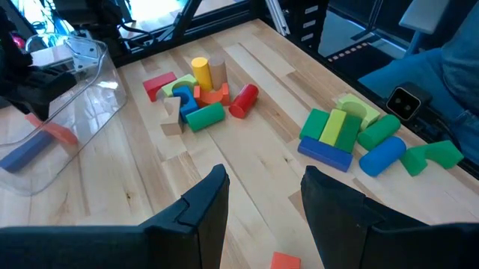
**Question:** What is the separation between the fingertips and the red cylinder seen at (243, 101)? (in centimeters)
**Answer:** 30.9

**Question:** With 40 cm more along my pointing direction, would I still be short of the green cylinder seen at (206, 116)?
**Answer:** no

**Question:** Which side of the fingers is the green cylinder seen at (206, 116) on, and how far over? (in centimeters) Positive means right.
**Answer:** -6.8

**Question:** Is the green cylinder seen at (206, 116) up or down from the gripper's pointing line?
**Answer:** down

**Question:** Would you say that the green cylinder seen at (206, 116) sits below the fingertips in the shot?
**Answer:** no

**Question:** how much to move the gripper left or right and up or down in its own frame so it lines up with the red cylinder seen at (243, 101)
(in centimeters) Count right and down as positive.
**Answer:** (-0.8, 2.9)

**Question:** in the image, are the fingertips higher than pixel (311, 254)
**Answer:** yes

